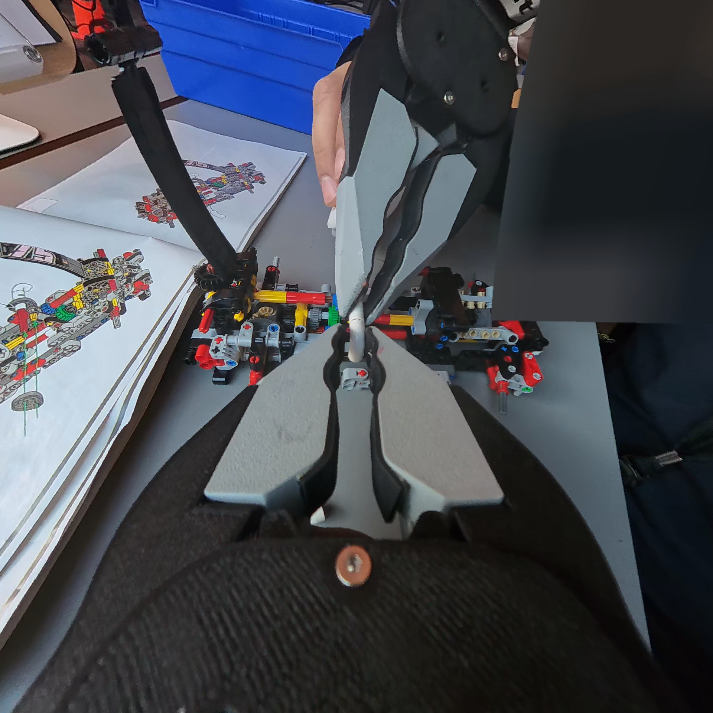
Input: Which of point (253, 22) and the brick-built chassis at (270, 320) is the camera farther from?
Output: point (253, 22)
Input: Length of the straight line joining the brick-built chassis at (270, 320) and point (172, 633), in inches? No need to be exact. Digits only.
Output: 7
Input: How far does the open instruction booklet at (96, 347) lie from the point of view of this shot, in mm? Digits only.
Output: 173
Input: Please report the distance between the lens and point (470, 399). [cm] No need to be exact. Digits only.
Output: 9
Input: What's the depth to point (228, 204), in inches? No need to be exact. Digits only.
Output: 12
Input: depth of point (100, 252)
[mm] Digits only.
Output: 209
